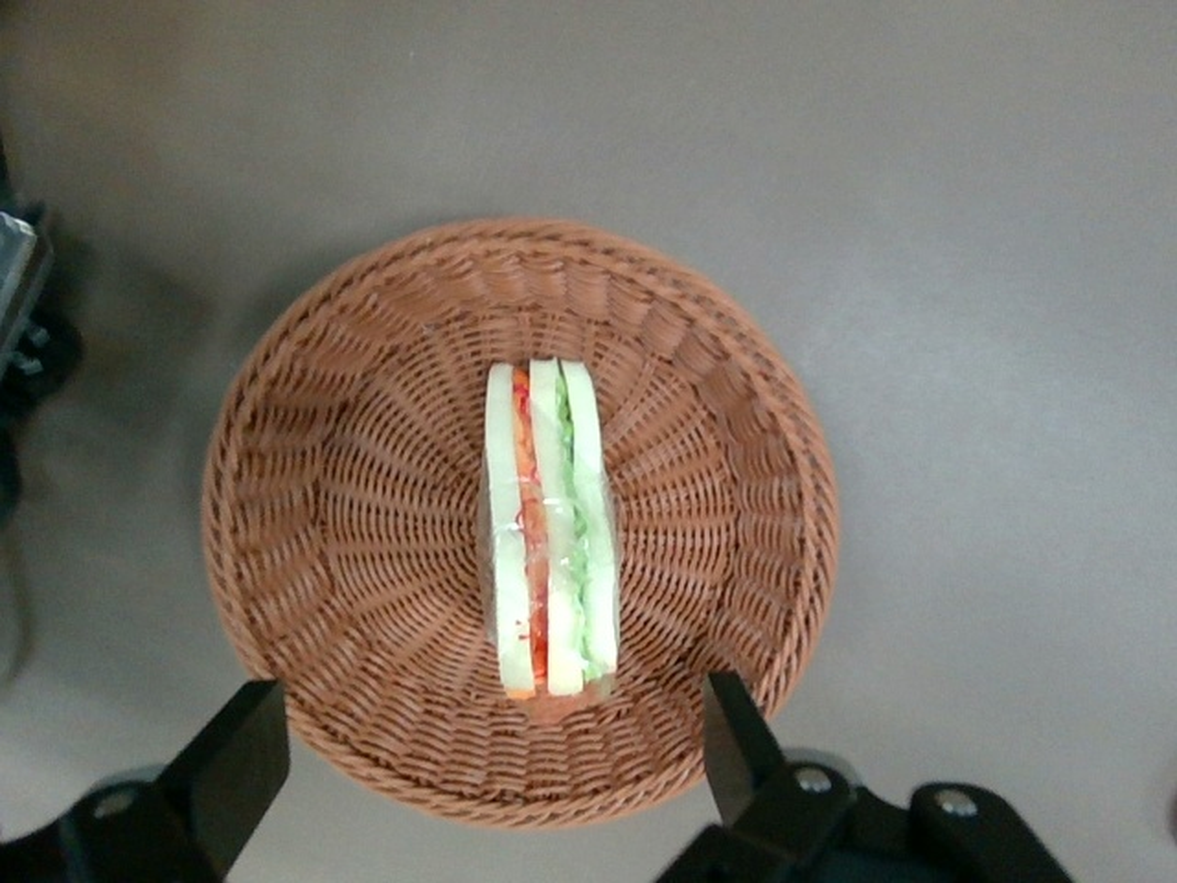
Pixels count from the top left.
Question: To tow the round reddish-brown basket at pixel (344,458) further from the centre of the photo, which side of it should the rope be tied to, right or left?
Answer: Left

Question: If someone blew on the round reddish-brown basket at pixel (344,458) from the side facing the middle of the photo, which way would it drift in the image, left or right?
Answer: Left

